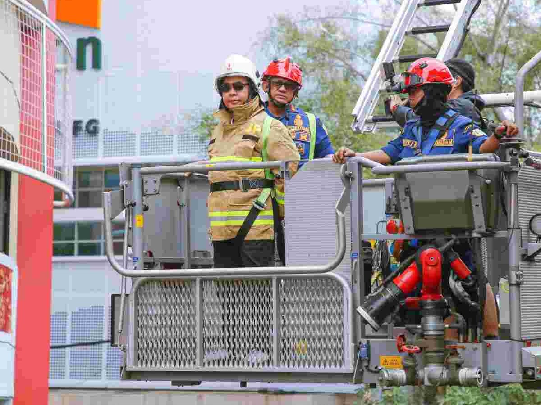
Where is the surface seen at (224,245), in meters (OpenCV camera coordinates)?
(-0.28, 0.26, 7.29)

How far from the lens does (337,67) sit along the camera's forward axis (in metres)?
29.8

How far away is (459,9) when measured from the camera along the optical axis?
9.87 m

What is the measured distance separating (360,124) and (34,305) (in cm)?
935

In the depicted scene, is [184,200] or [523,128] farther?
[184,200]

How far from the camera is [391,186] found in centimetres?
662

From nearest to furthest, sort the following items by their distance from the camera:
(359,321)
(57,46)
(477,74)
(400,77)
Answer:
(359,321)
(400,77)
(57,46)
(477,74)

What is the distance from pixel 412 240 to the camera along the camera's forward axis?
21.6ft

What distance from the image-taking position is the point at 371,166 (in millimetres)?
6562

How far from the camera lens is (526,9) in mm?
32661

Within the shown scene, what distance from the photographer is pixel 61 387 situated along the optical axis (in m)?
25.1

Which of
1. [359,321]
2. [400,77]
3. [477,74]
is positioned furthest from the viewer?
[477,74]

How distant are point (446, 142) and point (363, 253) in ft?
2.58

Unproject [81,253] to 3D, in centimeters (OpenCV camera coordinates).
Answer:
(-461, 124, 2923)

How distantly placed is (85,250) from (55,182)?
14868 millimetres

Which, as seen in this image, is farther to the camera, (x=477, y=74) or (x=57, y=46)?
(x=477, y=74)

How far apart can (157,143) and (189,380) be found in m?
21.0

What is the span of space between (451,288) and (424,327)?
13.2 inches

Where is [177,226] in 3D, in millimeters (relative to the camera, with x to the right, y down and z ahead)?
(-603, 157, 7826)

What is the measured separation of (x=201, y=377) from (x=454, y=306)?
4.91 ft

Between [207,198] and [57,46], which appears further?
[57,46]

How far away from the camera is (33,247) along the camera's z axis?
17238 mm

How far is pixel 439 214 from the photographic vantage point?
6.26 metres
